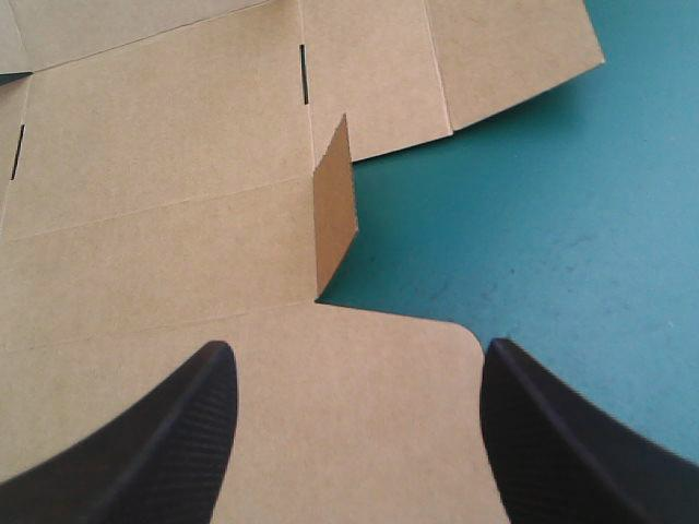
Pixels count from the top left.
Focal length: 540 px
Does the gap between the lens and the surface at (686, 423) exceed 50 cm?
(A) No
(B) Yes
A
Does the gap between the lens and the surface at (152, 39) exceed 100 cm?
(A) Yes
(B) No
B
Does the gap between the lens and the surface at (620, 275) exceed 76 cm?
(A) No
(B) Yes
A
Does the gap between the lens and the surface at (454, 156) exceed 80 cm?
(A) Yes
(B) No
B
